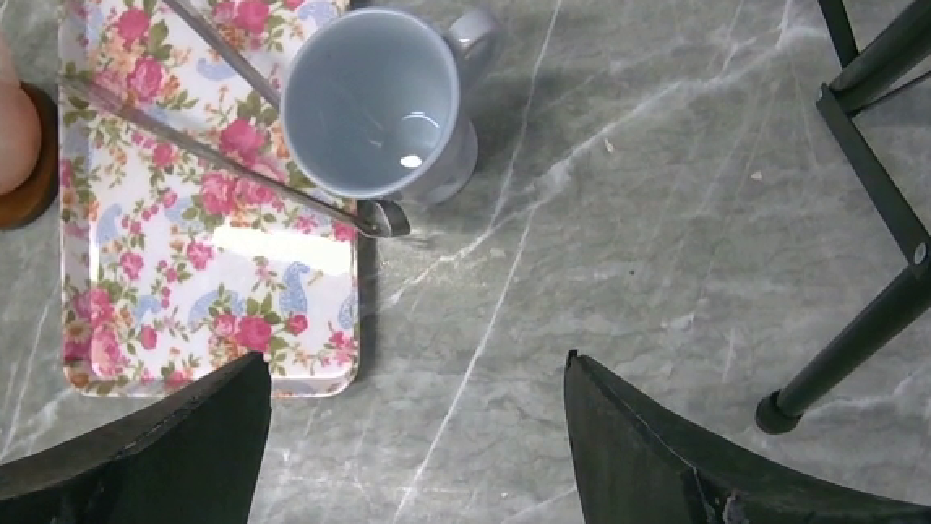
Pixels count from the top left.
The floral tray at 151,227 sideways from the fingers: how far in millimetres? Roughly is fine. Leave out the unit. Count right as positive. -187
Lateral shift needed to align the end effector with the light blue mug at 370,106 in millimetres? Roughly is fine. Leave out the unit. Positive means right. -30
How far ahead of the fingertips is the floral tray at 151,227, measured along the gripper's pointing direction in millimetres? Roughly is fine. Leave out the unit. 218
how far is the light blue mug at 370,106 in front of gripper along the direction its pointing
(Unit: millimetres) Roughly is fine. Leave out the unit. 193
